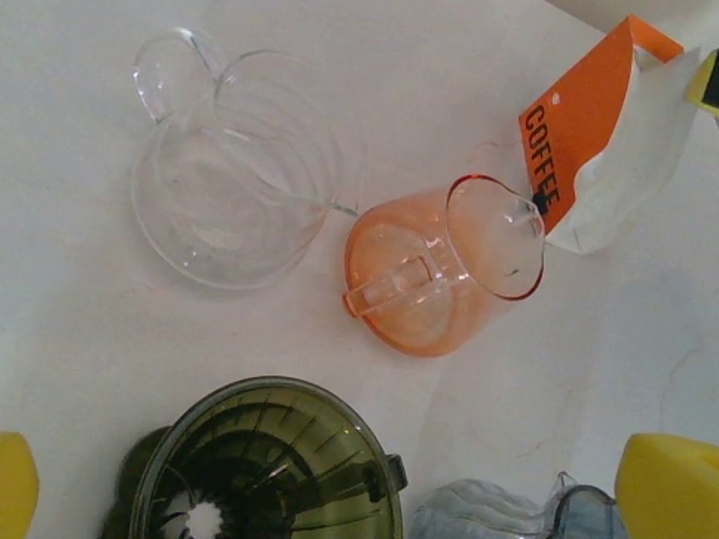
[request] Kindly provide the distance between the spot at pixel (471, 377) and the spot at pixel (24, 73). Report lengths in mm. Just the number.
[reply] 325
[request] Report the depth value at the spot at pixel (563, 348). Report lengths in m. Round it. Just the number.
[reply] 0.46
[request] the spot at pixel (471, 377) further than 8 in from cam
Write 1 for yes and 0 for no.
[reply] 1
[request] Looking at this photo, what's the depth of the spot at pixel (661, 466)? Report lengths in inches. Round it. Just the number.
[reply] 3
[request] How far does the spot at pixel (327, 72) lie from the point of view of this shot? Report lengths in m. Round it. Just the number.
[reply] 0.42
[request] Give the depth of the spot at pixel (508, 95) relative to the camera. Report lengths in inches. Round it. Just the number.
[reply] 21
